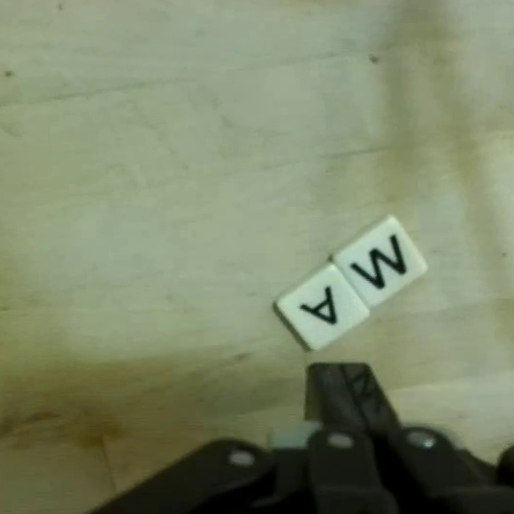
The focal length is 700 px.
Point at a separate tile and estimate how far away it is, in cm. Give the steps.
Position in the image: (380, 262)
Edge pixels: (351, 283), (411, 241)
Span in pixels = √((411 - 351)² + (283 - 241)²) = 73 px
True span ≈ 1.9 cm
Depth = focal length × true span / span in pixels = 700 × 1.9 / 73 = 18.2 cm
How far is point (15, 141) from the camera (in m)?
0.17
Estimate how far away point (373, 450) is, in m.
0.13
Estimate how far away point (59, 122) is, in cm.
16.5
